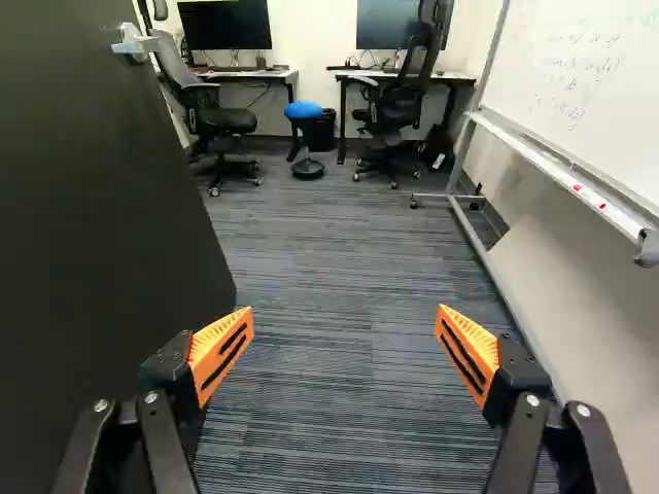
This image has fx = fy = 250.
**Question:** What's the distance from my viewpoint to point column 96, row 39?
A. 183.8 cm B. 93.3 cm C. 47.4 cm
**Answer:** C. 47.4 cm

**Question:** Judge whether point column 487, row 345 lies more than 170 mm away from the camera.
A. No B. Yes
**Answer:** A. No

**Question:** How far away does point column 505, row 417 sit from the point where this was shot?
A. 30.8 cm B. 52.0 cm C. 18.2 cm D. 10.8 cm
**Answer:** D. 10.8 cm

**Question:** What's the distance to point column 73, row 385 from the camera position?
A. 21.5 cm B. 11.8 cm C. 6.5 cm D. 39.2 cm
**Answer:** D. 39.2 cm

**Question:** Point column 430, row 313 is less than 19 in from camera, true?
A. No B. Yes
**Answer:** A. No

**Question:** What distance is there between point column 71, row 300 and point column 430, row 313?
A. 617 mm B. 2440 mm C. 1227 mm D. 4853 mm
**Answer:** C. 1227 mm

